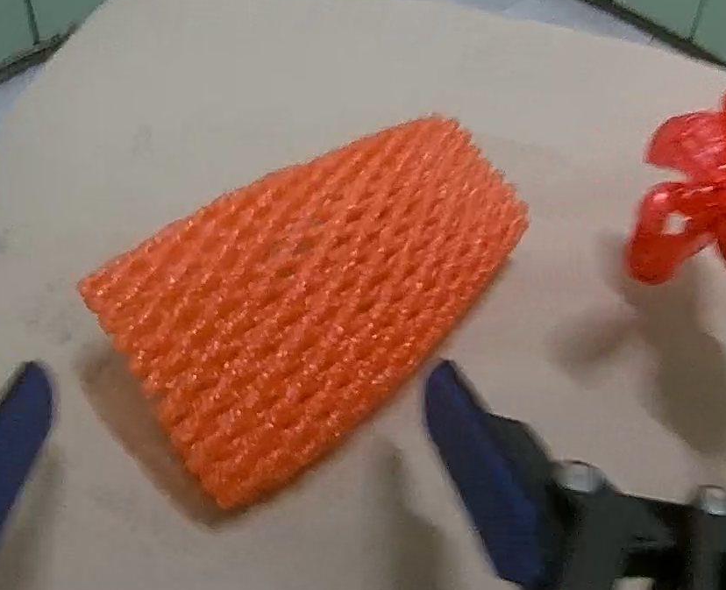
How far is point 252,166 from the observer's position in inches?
8.07

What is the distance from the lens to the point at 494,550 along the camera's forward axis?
0.281 ft

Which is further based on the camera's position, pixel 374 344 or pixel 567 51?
pixel 567 51

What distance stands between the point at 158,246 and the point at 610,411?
14.4 centimetres

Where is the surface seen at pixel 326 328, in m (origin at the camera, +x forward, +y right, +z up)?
(0.131, -0.009, -0.008)

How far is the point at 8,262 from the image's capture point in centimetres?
16.1

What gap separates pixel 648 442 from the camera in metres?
0.153

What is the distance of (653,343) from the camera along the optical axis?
0.577 ft

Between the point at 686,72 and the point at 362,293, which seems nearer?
the point at 362,293

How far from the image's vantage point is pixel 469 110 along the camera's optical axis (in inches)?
9.77

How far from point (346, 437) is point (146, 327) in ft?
0.199

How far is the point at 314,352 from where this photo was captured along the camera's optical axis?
128 millimetres

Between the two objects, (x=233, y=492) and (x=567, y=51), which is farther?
(x=567, y=51)

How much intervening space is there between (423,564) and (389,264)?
0.258ft

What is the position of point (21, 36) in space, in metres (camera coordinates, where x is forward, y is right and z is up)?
(1.045, -0.837, 0.648)

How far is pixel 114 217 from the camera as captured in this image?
0.179 m

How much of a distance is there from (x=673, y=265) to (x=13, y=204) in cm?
23.6

